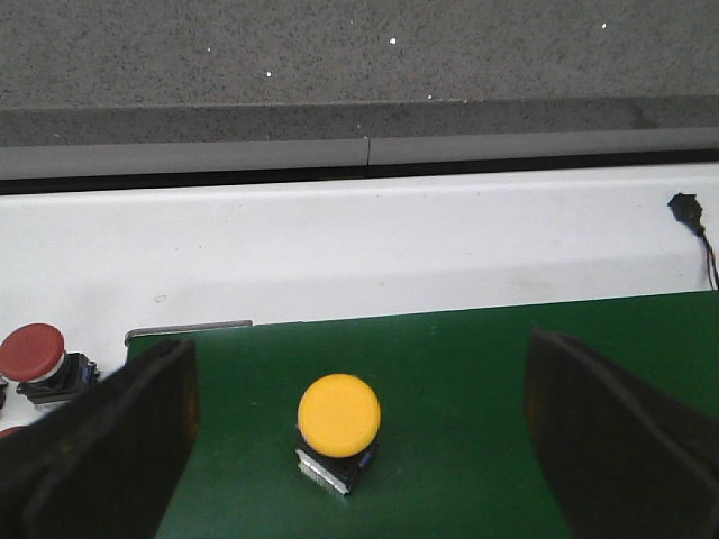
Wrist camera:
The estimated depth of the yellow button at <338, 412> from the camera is 25.8 centimetres.
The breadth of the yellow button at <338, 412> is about 3.8 centimetres.
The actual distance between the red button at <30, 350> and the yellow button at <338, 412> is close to 20.2 centimetres.
